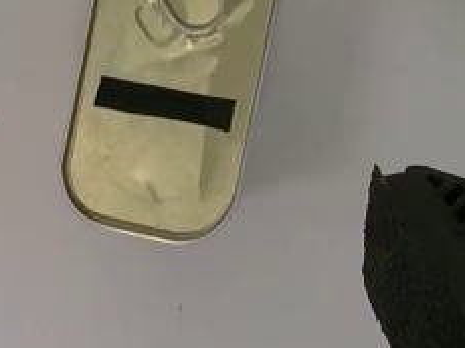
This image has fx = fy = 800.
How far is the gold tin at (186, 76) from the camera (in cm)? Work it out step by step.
Real size ≈ 5.4 cm
Endpoints: (85, 56), (257, 90)
Apparent size = √((257 - 85)² + (90 - 56)²) = 175 px
Depth = focal length × real size / apparent size = 800 × 5.4 / 175 = 24.7 cm
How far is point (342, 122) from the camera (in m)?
0.287
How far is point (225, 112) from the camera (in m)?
0.244
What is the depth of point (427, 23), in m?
0.283
